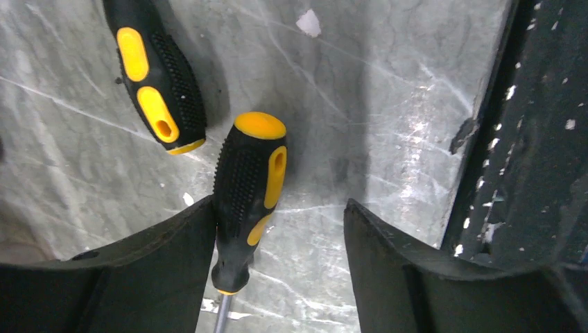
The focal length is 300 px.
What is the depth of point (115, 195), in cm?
16.5
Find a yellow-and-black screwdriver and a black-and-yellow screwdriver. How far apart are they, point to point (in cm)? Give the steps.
Yellow-and-black screwdriver: at (252, 159), depth ≈ 11.4 cm
Black-and-yellow screwdriver: at (158, 74), depth ≈ 11.1 cm
Difference in the image plane ≈ 4.7 cm
Depth difference = 11.4 - 11.1 = 0.3 cm
Distance = √(difference in the image plane² + depth difference²) = √(4.7² + 0.3²) = 4.7 cm
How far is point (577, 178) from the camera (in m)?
0.13
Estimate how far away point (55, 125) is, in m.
0.15
